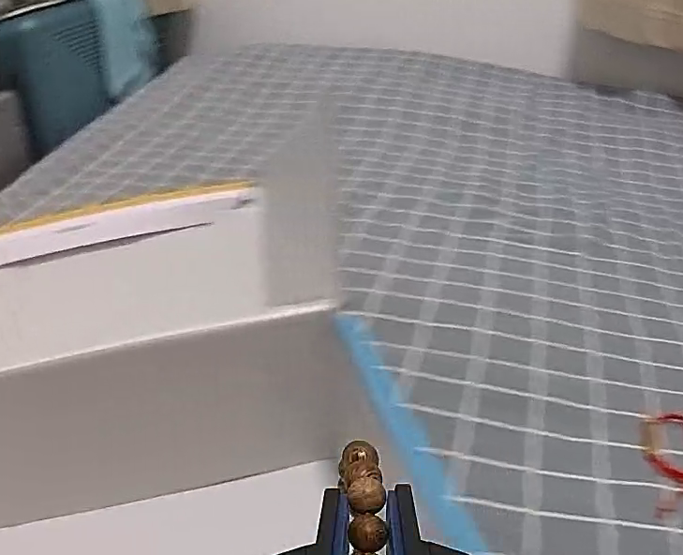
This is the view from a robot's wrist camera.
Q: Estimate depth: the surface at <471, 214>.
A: 69.3 cm
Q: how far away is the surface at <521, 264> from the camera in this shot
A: 59.6 cm
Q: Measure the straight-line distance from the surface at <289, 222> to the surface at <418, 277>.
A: 18.9 cm
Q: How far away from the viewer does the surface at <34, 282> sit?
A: 46.0 cm
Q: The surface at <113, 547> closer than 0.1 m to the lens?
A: no
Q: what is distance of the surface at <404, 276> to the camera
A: 56.7 cm
